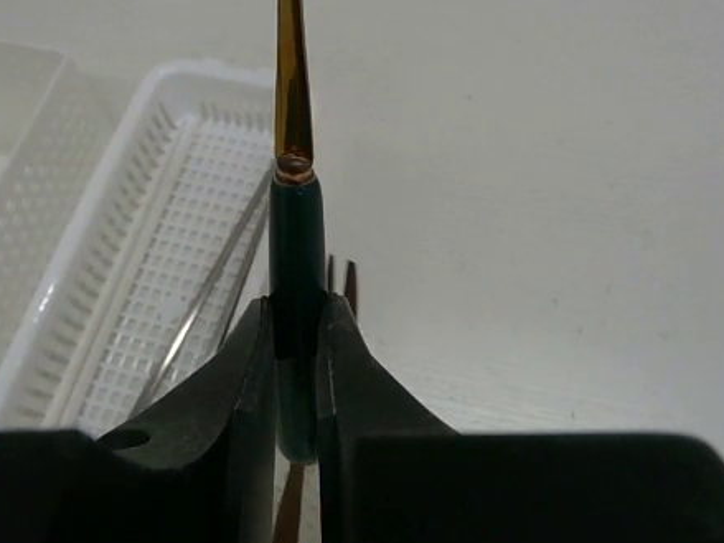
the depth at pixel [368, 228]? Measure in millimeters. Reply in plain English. The depth of pixel [368, 228] is 367 mm.
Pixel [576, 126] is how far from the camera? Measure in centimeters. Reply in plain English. The depth of pixel [576, 126] is 39.3 cm.
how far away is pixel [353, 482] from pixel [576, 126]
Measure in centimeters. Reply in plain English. The direct distance between pixel [576, 126] and pixel [353, 482] works out to 39.4 cm.
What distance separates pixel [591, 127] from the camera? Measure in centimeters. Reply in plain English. Looking through the camera, pixel [591, 127] is about 39.3 cm away.
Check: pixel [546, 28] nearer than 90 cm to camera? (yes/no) yes
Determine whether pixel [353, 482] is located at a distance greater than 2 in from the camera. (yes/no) no
